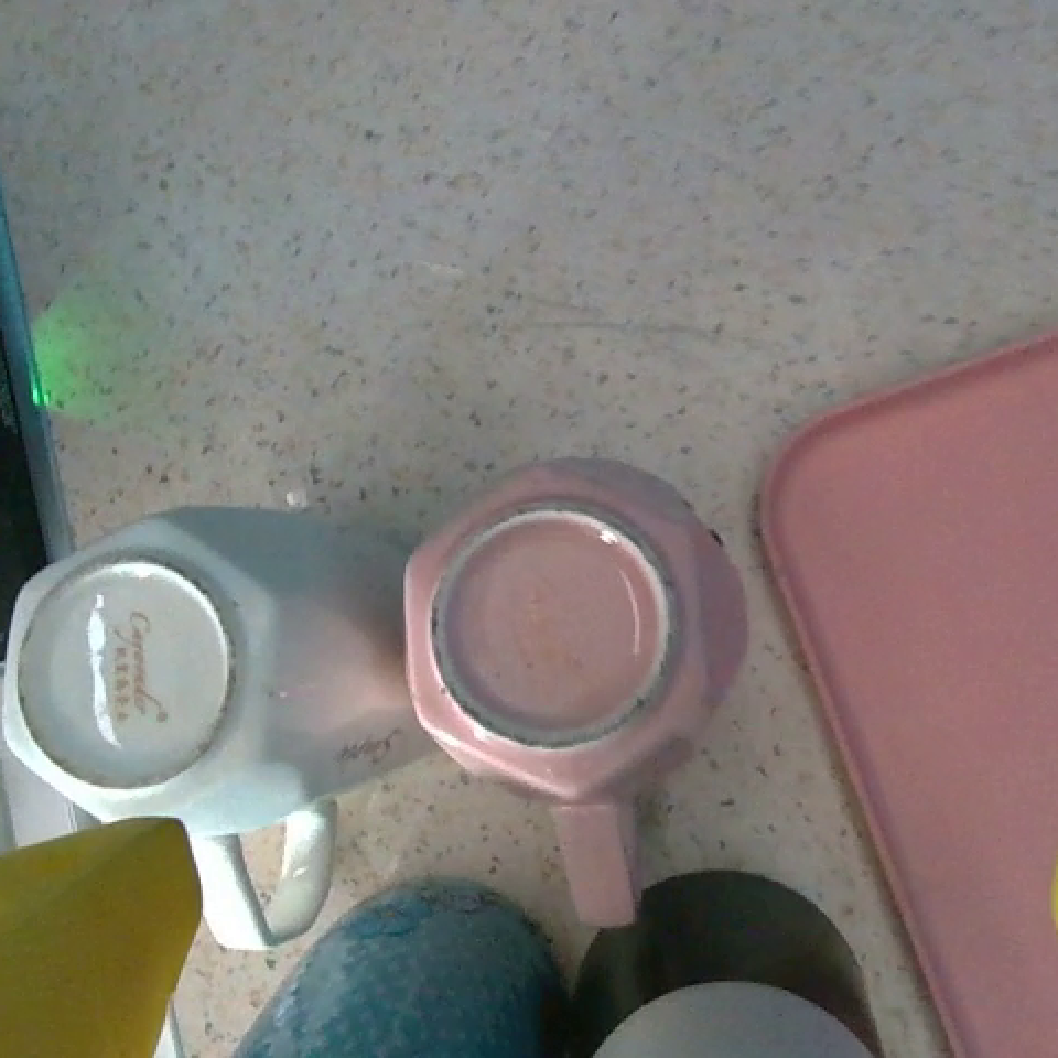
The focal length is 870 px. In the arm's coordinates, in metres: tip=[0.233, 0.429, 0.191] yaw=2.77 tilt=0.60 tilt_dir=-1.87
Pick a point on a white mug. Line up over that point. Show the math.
White mug: at (206, 662)
Where the gripper would land: (639, 774)
Error right in the picture ≈ -0.086 m
Error up in the picture ≈ 0.021 m
Picture right, in the arm's axes = (cos(yaw), sin(yaw)) = (cos(2.77), sin(2.77)) = (-0.932, 0.363)
Picture up, in the arm's axes = (-sin(yaw), cos(yaw)) = (-0.363, -0.932)
Move = error right * picture right + error up * picture up = -0.086 * (-0.932, 0.363) + 0.021 * (-0.363, -0.932) = (0.073, -0.051) m
Target = tip + move = (0.233, 0.429) + (0.073, -0.051) = (0.306, 0.378) m
Distance to move = sqrt(0.073^2 + (-0.051)^2) = 0.089 m
Lined up already (within 0.02 m)? 0.089 >= 0.02, so no
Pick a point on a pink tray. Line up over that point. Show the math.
Pink tray: at (1039, 552)
Where the gripper would land: (639, 774)
Error right in the picture ≈ 0.120 m
Error up in the picture ≈ 0.053 m
Picture right, in the arm's axes = (cos(yaw), sin(yaw)) = (cos(2.77), sin(2.77)) = (-0.932, 0.363)
Picture up, in the arm's axes = (-sin(yaw), cos(yaw)) = (-0.363, -0.932)
Move = error right * picture right + error up * picture up = 0.120 * (-0.932, 0.363) + 0.053 * (-0.363, -0.932) = (-0.131, -0.006) m
Target = tip + move = (0.233, 0.429) + (-0.131, -0.006) = (0.102, 0.423) m
Distance to move = sqrt((-0.131)^2 + (-0.006)^2) = 0.131 m
Lined up already (within 0.02 m)? 0.131 >= 0.02, so no
